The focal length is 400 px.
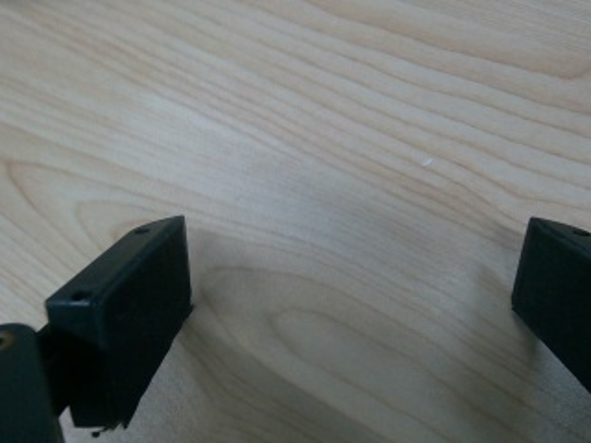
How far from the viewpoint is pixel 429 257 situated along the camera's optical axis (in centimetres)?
10.5

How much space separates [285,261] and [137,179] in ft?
0.173

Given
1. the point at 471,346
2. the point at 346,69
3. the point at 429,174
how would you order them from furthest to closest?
the point at 346,69 → the point at 429,174 → the point at 471,346

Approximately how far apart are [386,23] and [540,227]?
105 mm

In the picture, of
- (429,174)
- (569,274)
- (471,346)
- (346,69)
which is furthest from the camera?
(346,69)

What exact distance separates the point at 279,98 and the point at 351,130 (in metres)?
0.027

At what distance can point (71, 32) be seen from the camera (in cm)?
15.7

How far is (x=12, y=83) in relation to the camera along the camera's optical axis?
5.73 inches

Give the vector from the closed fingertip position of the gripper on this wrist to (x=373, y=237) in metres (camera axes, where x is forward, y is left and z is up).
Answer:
(-0.003, -0.008, 0.004)

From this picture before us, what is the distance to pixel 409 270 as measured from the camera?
4.09 inches

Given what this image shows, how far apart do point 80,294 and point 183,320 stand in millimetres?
40

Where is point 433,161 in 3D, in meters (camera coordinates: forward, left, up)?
(0.119, -0.042, 0.018)

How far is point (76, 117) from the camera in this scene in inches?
5.36

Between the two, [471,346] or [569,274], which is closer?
[569,274]

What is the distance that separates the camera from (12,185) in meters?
0.124

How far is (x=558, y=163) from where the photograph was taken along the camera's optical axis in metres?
0.117

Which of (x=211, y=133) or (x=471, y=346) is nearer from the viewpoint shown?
(x=471, y=346)

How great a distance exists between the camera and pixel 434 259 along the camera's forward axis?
0.105 meters

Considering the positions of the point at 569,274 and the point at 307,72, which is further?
the point at 307,72

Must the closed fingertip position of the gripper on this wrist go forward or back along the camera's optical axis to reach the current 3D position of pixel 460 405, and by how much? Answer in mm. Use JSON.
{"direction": "back", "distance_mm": 24}

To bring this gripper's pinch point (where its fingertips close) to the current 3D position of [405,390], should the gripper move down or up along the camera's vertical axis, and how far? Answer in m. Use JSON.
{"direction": "down", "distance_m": 0.030}

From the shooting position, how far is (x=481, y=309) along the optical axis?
0.321 ft

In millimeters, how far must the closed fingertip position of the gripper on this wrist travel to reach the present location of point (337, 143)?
35

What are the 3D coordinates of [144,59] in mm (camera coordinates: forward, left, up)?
(148, 55, 59)

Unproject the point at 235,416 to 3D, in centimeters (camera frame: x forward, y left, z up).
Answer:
(9.0, 1.3, -4.4)

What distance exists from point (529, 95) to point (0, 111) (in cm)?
17.8
